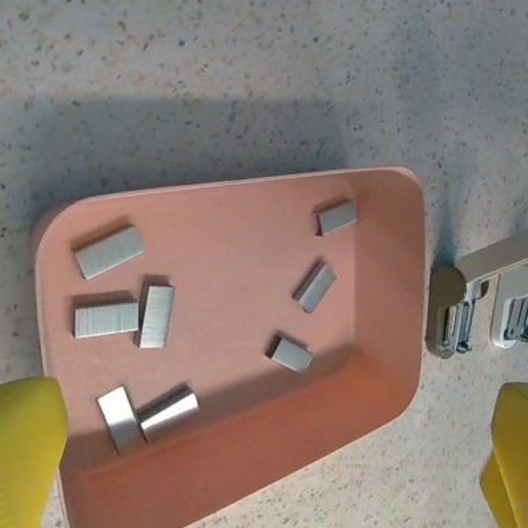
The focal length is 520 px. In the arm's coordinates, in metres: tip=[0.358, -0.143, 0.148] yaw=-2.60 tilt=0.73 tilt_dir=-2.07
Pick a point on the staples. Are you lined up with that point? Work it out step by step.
Staples: at (108, 253)
Spot straight below the gripper: (68, 269)
Error right in the picture ≈ 0.015 m
Error up in the picture ≈ 0.005 m
Picture right, in the arm's axes = (cos(yaw), sin(yaw)) = (cos(-2.60), sin(-2.60)) = (-0.857, -0.516)
Picture up, in the arm's axes = (-sin(yaw), cos(yaw)) = (0.516, -0.857)
Move = error right · picture right + error up · picture up = 0.015 · (-0.857, -0.516) + 0.005 · (0.516, -0.857) = (-0.010, -0.012) m
Target = tip + move = (0.358, -0.143) + (-0.010, -0.012) = (0.348, -0.155) m
Distance to move = √((-0.010)² + (-0.012)²) = 0.016 m
Lined up (within 0.02 m)? 0.016 < 0.02, so yes
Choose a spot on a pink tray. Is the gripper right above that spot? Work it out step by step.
Pink tray: at (283, 431)
Spot straight below the gripper: (68, 269)
Error right in the picture ≈ 0.092 m
Error up in the picture ≈ -0.090 m
Picture right, in the arm's axes = (cos(yaw), sin(yaw)) = (cos(-2.60), sin(-2.60)) = (-0.857, -0.516)
Picture up, in the arm's axes = (-sin(yaw), cos(yaw)) = (0.516, -0.857)
Move = error right · picture right + error up · picture up = 0.092 · (-0.857, -0.516) + (-0.090) · (0.516, -0.857) = (-0.125, 0.030) m
Target = tip + move = (0.358, -0.143) + (-0.125, 0.030) = (0.233, -0.113) m
Distance to move = √((-0.125)² + 0.030²) = 0.129 m
Lined up (within 0.02 m)? 0.129 ≥ 0.02, so no
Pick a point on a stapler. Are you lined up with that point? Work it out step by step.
Stapler: at (471, 299)
Spot straight below the gripper: (68, 269)
Error right in the picture ≈ 0.242 m
Error up in the picture ≈ -0.050 m
Picture right, in the arm's axes = (cos(yaw), sin(yaw)) = (cos(-2.60), sin(-2.60)) = (-0.857, -0.516)
Picture up, in the arm's axes = (-sin(yaw), cos(yaw)) = (0.516, -0.857)
Move = error right · picture right + error up · picture up = 0.242 · (-0.857, -0.516) + (-0.050) · (0.516, -0.857) = (-0.233, -0.082) m
Target = tip + move = (0.358, -0.143) + (-0.233, -0.082) = (0.125, -0.225) m
Distance to move = √((-0.233)² + (-0.082)²) = 0.247 m
Lined up (within 0.02 m)? 0.247 ≥ 0.02, so no
